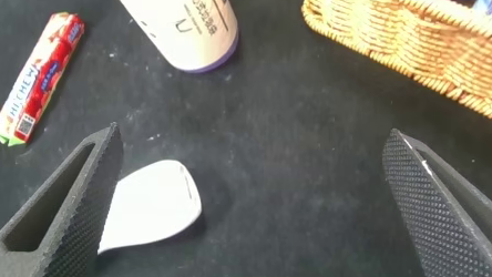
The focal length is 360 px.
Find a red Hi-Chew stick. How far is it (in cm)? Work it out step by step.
Position in the image: (34, 85)
Edge pixels: (5, 143), (71, 14)
Size in the image = √((71 - 5)² + (143 - 14)²) = 145 px
Real size ≈ 13.2 cm
Distance from the camera = focal length · real size / size in the image = 360 · 13.2 / 145 = 32.8 cm
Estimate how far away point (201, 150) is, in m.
0.26
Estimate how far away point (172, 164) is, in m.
0.24
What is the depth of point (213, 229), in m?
0.24
